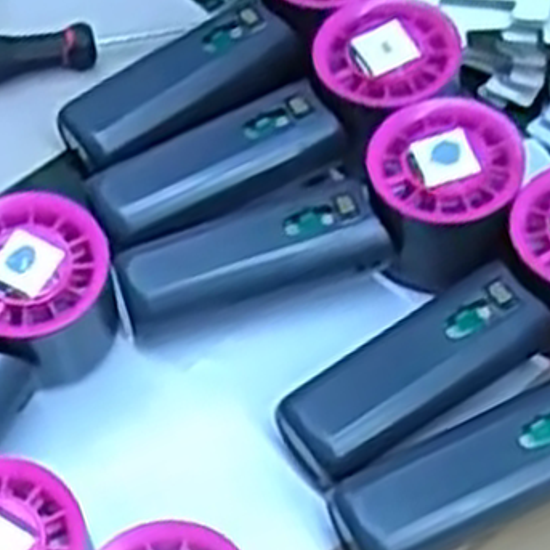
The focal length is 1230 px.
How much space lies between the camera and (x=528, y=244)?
18.02 inches

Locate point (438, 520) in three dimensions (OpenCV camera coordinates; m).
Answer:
(0.054, 0.082, 0.407)

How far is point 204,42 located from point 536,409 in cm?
21.2

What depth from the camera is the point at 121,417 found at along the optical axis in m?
0.463

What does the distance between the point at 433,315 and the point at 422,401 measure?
0.035 m

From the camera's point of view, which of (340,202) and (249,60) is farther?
(249,60)

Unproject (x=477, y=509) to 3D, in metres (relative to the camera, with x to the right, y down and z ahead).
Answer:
(0.067, 0.078, 0.409)

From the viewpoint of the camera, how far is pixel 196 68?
1.708 feet

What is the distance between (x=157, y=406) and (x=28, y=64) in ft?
0.585

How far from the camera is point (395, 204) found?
46.3 cm

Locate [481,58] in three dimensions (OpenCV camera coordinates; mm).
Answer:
(88, -92, 548)

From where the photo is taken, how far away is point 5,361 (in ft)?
1.396

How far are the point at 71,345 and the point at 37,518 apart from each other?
0.101 metres

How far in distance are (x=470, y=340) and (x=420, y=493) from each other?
6.4cm

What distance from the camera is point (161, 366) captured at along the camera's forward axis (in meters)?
0.470

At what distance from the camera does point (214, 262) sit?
0.467 m

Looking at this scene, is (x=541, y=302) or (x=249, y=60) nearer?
(x=541, y=302)

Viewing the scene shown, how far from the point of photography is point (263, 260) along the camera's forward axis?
1.519ft

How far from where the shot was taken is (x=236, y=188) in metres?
0.488

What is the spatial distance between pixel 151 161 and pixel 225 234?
0.046m
